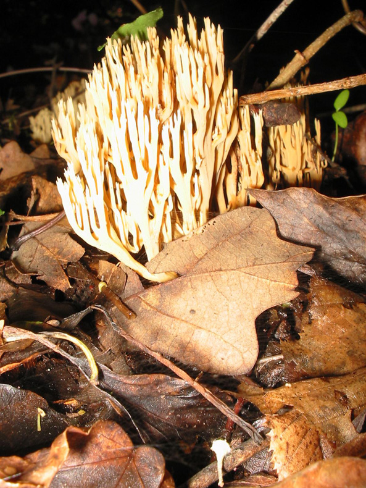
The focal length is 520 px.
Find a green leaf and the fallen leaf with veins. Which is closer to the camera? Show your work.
Green leaf: at (137, 27), depth ≈ 20.5 cm
Fallen leaf with veins: at (217, 292), depth ≈ 16.3 cm
Compare the depths: 16.3 < 20.5
Answer: fallen leaf with veins
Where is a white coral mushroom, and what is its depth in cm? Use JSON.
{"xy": [149, 142], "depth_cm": 17.6}
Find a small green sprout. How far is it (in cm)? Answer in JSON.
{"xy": [339, 116], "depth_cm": 24.4}
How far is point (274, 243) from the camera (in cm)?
16.9
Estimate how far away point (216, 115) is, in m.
0.191
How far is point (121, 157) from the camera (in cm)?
17.7
